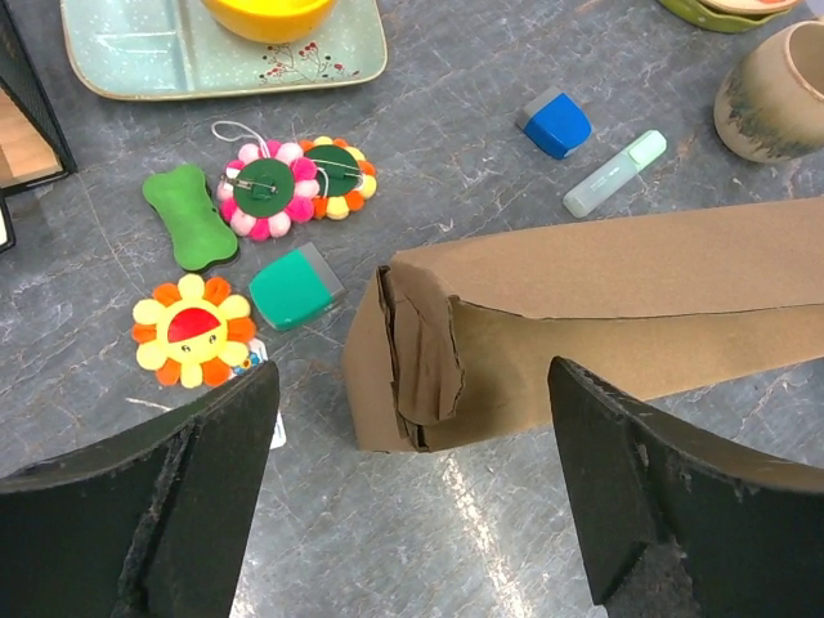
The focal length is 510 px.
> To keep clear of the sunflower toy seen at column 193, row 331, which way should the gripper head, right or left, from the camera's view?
right
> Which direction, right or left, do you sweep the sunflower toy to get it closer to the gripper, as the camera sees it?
right
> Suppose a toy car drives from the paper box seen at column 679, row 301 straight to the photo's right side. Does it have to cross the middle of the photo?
no
